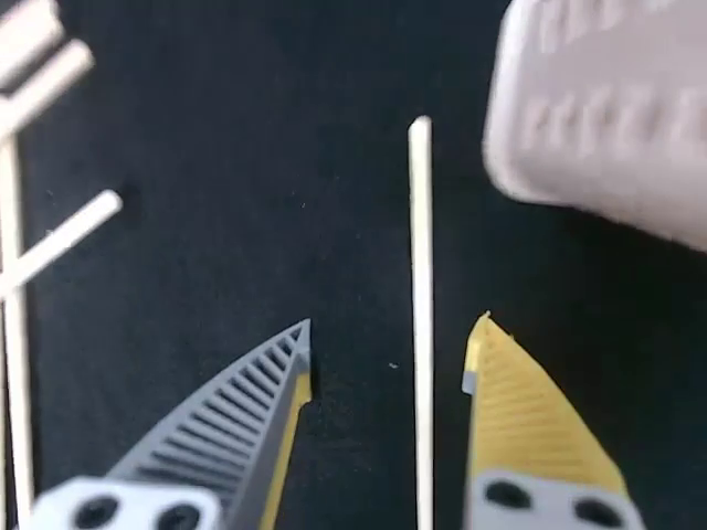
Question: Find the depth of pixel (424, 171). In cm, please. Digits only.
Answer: 17.4

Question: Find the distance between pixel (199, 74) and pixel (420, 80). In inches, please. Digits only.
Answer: 2.9

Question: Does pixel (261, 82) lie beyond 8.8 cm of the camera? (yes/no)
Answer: Yes

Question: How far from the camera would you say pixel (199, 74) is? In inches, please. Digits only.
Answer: 6.4

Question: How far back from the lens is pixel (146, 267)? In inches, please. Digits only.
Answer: 6.9

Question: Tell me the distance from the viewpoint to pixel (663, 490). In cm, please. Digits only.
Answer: 21.2

